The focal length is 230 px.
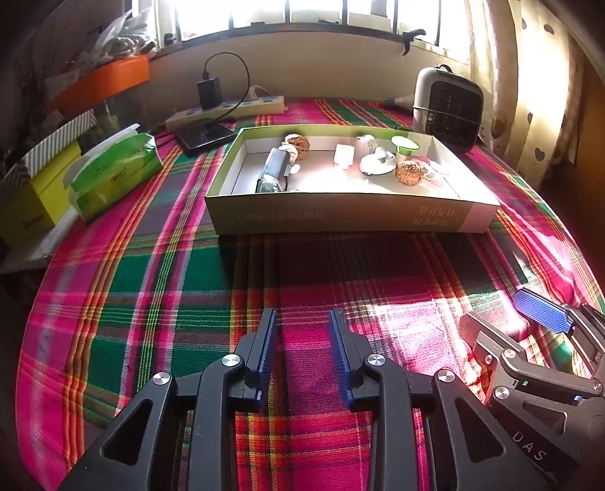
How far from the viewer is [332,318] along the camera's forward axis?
108mm

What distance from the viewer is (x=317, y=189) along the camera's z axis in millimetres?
207

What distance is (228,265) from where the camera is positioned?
0.507 feet

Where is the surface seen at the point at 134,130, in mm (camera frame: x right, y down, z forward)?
(-227, -172, 220)

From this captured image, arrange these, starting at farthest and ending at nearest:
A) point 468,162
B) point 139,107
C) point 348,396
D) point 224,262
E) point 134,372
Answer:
point 139,107 > point 468,162 > point 224,262 > point 134,372 > point 348,396

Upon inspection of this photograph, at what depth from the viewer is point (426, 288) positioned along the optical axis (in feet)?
0.46

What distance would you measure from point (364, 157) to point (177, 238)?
20.0cm

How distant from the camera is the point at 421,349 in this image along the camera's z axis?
0.11 m

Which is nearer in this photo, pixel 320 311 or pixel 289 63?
pixel 320 311

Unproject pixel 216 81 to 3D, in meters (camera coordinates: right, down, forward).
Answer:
(-0.176, -0.361, 0.354)

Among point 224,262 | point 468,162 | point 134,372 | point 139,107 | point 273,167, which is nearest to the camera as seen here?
point 134,372

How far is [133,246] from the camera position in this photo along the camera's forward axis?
0.17 m

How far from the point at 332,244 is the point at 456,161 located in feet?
0.59

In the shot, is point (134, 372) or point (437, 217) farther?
point (437, 217)

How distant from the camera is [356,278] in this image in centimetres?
14.6

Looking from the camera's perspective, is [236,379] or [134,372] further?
[134,372]

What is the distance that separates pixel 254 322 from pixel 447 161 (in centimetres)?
26.1

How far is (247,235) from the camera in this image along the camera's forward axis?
6.75 inches

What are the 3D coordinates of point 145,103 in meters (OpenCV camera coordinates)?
(-0.413, -0.404, 0.409)

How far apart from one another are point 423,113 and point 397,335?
0.32 m

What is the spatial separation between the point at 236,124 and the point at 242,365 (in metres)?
0.40

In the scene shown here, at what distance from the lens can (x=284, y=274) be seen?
149 mm

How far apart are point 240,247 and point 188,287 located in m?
0.05
